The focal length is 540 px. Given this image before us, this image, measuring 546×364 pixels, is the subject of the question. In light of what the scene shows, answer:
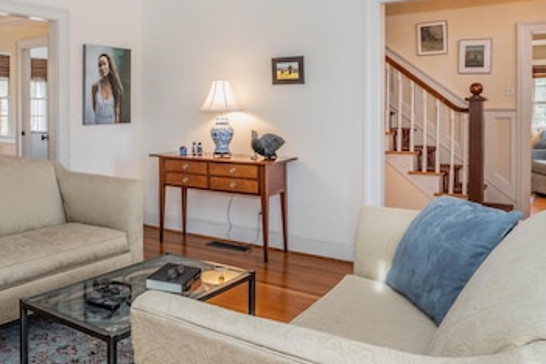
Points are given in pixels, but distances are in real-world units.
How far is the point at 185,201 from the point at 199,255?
68 cm

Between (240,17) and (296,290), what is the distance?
2378 millimetres

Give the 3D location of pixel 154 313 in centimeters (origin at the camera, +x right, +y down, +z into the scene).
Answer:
(-27, 29, 121)

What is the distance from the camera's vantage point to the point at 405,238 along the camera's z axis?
2.24 metres

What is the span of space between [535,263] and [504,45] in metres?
5.65

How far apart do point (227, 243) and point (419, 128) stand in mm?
2701

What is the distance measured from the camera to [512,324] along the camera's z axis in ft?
3.16

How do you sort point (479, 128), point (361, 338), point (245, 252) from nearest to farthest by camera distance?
point (361, 338) → point (245, 252) → point (479, 128)

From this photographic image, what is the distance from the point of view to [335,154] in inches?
172

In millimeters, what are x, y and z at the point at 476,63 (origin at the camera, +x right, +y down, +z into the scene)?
(2252, -1349, 6417)

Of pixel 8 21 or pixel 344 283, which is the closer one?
pixel 344 283

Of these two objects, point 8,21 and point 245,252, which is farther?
point 8,21

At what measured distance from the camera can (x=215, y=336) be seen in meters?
1.12

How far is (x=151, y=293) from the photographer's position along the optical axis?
127 centimetres

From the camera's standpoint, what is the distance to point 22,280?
2.49 m

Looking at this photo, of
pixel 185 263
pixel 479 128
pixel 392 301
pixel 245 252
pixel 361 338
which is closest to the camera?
pixel 361 338

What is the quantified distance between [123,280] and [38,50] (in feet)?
17.5

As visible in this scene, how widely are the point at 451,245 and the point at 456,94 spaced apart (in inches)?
197

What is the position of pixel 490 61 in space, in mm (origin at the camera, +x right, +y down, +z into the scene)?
(2378, -1350, 6360)

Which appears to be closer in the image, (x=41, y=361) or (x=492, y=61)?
(x=41, y=361)

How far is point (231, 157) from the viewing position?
4479mm

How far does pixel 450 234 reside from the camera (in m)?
1.95

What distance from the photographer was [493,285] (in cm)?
122
